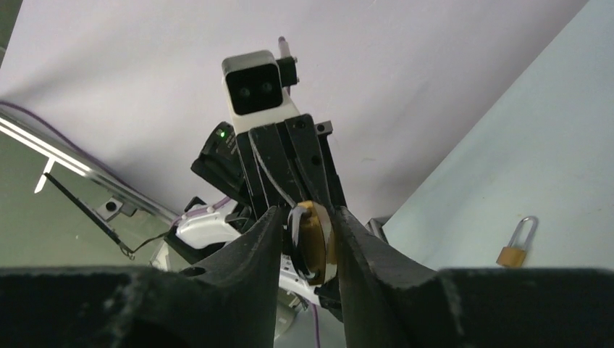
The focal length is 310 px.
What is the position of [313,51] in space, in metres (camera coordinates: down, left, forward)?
(-0.274, -0.010, 0.692)

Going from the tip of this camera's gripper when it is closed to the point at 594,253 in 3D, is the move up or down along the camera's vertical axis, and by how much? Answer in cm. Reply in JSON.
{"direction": "down", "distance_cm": 7.0}

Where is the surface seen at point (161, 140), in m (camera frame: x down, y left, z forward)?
(-0.086, 0.362, 0.759)

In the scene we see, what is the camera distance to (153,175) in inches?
31.17

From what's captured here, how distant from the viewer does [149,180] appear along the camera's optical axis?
79.7cm

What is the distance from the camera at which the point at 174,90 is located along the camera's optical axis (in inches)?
28.24

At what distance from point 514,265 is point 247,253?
44.2 centimetres

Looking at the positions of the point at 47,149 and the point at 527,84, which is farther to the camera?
the point at 47,149

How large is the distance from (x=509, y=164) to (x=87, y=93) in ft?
2.943

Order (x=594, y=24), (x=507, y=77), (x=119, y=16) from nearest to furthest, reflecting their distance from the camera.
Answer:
1. (x=594, y=24)
2. (x=119, y=16)
3. (x=507, y=77)

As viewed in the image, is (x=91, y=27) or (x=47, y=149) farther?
(x=47, y=149)

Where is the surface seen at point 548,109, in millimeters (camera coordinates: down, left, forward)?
(-112, -408, 526)

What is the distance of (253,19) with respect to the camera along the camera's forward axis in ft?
2.188

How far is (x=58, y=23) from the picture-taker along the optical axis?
66.6 centimetres

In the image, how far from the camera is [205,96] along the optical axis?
2.370ft

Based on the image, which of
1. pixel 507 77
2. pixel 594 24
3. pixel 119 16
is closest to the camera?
pixel 594 24

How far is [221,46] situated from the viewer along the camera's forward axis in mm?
685

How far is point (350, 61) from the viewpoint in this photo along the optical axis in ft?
2.297

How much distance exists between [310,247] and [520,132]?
56.7cm

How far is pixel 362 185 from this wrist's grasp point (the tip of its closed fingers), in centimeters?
67.3

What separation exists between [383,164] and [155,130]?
567 mm

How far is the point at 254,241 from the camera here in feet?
0.319

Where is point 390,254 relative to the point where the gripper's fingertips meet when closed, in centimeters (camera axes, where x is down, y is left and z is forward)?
(0.5, -2.3, -6.3)

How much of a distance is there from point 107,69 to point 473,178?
815 millimetres

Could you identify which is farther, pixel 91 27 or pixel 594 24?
pixel 91 27

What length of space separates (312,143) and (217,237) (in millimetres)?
291

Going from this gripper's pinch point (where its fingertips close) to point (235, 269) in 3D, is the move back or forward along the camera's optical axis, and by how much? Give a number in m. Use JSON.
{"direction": "back", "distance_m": 0.076}
